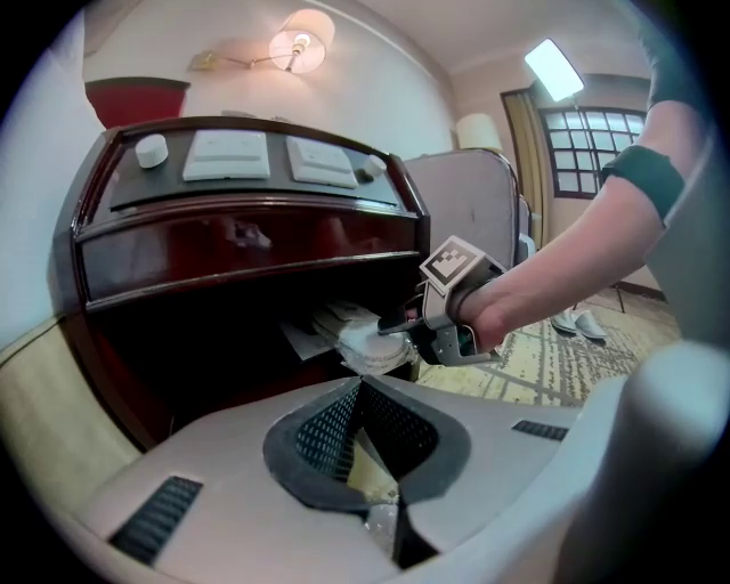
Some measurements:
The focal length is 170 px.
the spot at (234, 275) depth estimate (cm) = 13.7
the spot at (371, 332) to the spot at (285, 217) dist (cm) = 23.2
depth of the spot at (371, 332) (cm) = 30.7
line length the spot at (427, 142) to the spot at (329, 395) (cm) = 169.4
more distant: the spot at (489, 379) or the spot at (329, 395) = spot at (489, 379)
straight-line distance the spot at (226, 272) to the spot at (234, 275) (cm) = 0.8
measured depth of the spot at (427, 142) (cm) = 109.5
